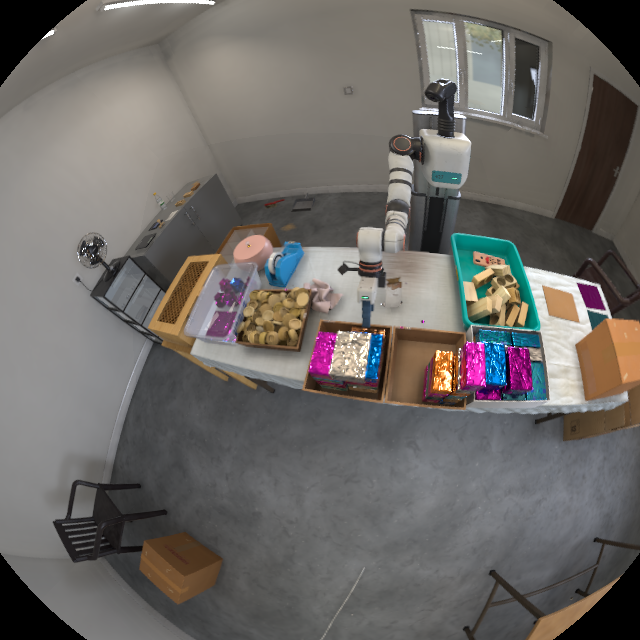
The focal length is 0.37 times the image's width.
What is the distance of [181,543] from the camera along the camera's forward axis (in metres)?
0.908

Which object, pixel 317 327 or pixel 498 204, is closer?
pixel 317 327

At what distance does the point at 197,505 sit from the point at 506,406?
1919 millimetres

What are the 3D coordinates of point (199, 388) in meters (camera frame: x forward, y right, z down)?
(1.681, -0.959, 0.545)

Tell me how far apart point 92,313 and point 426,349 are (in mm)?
2388

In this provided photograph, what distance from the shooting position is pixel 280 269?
0.932m

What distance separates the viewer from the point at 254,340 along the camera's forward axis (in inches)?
31.97

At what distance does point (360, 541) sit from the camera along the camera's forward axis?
94.0 cm

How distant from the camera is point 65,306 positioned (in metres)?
1.113

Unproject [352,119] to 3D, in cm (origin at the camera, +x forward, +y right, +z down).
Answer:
(177.4, 32.4, -199.9)

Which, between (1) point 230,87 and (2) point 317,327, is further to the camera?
(1) point 230,87

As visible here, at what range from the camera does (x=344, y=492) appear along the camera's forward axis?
3.699ft

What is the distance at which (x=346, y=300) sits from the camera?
2.938ft

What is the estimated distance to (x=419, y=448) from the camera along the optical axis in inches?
45.89

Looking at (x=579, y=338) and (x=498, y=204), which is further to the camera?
(x=498, y=204)

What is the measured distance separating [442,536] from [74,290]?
10.147ft

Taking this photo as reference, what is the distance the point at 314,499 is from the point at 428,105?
3.323 metres

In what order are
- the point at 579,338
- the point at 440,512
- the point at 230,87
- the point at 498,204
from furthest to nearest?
1. the point at 498,204
2. the point at 230,87
3. the point at 440,512
4. the point at 579,338

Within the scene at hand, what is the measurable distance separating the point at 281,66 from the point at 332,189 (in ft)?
5.299

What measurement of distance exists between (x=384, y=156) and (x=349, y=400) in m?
2.391

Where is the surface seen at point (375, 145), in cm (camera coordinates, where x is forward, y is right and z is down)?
(198.0, 57.9, -182.1)

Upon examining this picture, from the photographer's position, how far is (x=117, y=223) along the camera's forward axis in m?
1.477

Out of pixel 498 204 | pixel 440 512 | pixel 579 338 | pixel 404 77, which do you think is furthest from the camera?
pixel 498 204
